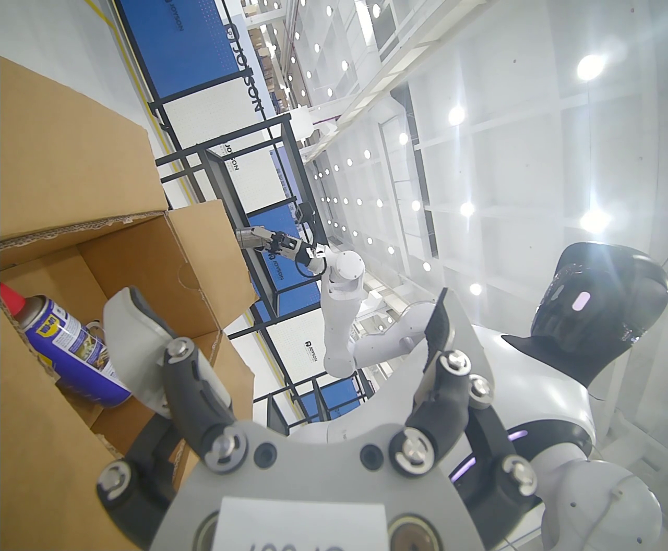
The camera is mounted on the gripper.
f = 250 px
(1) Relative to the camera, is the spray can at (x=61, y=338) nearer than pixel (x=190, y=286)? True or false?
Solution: true
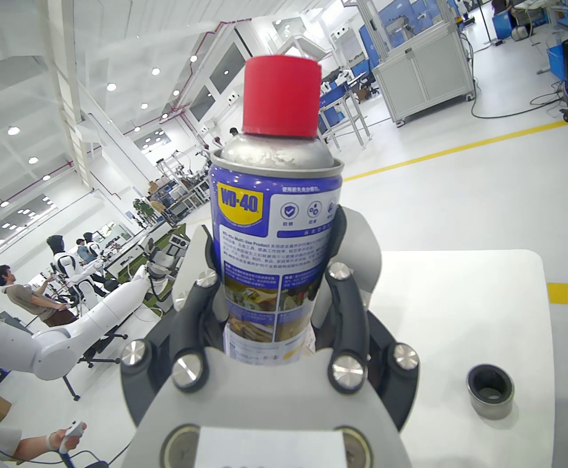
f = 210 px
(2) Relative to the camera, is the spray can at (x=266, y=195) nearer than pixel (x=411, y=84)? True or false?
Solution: true
